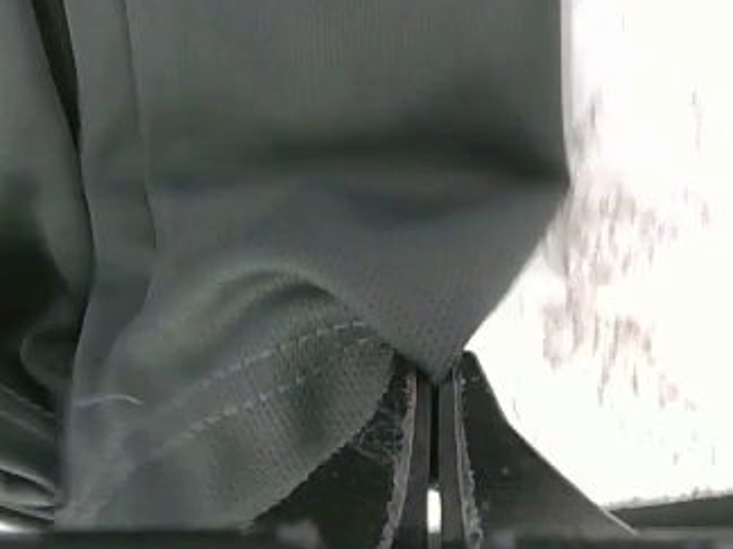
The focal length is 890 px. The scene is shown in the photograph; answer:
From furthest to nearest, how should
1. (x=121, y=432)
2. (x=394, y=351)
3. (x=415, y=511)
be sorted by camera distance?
(x=121, y=432) > (x=394, y=351) > (x=415, y=511)

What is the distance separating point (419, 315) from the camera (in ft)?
0.488

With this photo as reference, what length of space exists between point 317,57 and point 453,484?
0.122 meters

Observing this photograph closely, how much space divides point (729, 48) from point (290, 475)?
0.415 feet

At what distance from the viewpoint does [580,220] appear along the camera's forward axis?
7.73 inches

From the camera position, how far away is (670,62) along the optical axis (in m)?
0.181

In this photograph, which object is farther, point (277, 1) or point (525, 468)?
point (277, 1)

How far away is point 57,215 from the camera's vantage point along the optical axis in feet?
0.705

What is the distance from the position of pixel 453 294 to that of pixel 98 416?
0.318 feet

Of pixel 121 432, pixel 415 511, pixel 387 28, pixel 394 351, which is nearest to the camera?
pixel 415 511

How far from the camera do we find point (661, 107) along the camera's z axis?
0.184m

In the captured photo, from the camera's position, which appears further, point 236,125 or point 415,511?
point 236,125

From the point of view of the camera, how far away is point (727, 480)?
214 mm

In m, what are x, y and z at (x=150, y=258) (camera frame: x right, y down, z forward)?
(-0.049, -0.004, 0.206)

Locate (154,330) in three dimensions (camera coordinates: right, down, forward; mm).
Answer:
(-45, 12, 194)

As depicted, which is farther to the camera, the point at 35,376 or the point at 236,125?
the point at 35,376

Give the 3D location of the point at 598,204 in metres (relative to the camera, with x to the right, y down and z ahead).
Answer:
(0.052, -0.016, 0.195)

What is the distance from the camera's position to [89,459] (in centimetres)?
21.4

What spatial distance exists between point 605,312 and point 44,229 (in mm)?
135

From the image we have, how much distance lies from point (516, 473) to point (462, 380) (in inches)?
1.42

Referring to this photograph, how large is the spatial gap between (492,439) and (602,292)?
109 millimetres

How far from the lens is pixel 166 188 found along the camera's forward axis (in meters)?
0.204

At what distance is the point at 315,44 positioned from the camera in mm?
189
